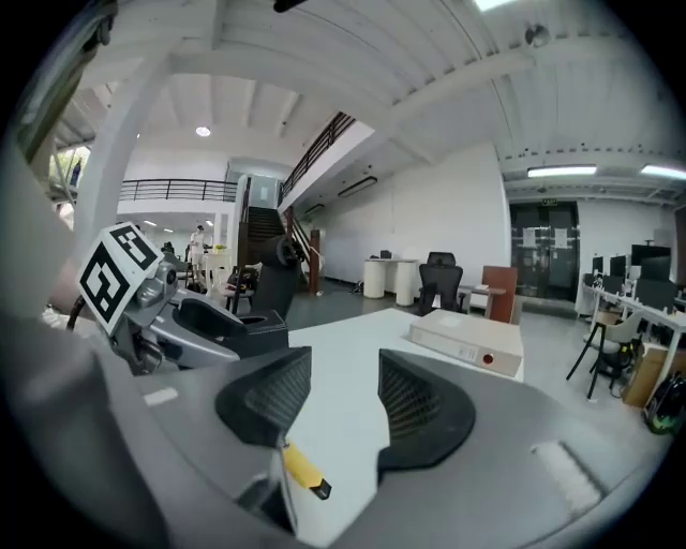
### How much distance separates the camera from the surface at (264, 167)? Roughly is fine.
6.0 metres

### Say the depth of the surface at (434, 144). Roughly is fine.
2.0 metres

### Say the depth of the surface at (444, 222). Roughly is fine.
2.3 metres

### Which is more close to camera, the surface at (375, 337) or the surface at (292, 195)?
The surface at (375, 337)

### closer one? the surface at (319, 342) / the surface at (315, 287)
The surface at (319, 342)

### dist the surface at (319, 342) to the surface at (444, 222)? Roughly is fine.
2.6 metres

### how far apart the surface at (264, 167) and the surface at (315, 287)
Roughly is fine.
6.4 metres

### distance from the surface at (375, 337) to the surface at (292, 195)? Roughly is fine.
4.9 metres

